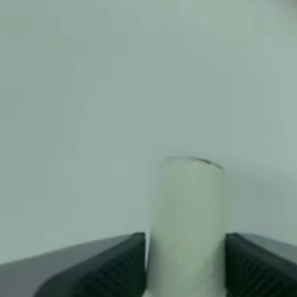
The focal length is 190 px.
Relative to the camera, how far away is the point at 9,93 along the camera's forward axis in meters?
0.244

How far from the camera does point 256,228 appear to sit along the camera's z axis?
0.272m

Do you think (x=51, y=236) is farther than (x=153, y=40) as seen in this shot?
No

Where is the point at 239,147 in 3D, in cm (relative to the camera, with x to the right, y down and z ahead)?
(15.5, 0.0, 30.8)

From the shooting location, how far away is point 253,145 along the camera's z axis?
0.317 meters

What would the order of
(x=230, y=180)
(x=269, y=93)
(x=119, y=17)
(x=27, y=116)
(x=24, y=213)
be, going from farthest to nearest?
(x=269, y=93) → (x=119, y=17) → (x=230, y=180) → (x=27, y=116) → (x=24, y=213)

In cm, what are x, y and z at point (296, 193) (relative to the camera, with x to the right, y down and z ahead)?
(28.8, 9.4, 31.3)

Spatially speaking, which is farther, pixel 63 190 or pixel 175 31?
pixel 175 31

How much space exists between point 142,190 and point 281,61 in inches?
20.31

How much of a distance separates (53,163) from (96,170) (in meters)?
0.053

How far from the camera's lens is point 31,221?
21.1 cm

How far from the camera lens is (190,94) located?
314 mm

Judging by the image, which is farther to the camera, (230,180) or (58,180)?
(230,180)

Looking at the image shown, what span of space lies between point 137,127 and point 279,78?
400 mm

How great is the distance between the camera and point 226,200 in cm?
27.4

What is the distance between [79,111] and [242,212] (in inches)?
11.11

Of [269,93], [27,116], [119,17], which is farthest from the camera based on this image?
[269,93]

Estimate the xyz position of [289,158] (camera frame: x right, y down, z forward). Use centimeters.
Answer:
(28.8, 2.4, 33.4)

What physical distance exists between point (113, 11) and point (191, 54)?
0.575ft

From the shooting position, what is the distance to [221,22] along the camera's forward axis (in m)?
0.408

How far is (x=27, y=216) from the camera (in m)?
0.212

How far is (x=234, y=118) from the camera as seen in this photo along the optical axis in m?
0.324

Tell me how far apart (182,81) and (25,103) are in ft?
0.791
